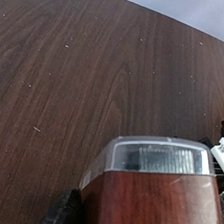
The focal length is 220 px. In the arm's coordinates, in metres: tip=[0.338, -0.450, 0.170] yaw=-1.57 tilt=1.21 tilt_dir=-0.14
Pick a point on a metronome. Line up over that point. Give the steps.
Metronome: at (148, 201)
Where the gripper would land: (139, 201)
Error right in the picture ≈ -0.012 m (measured parallel to the ground, though from here the point appears right of the landing spot)
Error up in the picture ≈ -0.010 m
Picture right, in the arm's axes = (cos(yaw), sin(yaw)) = (cos(-1.57), sin(-1.57)) = (0.001, -1.000)
Picture up, in the arm's axes = (-sin(yaw), cos(yaw)) = (1.000, 0.001)
Move = error right * picture right + error up * picture up = -0.012 * (0.001, -1.000) + (-0.010) * (1.000, 0.001) = (-0.010, 0.012) m
New position = tip + move = (0.338, -0.450) + (-0.010, 0.012) = (0.328, -0.438) m
Distance to move = sqrt((-0.010)^2 + 0.012^2) = 0.016 m
Lined up before the move (within 0.02 m)? 0.016 < 0.02, so yes
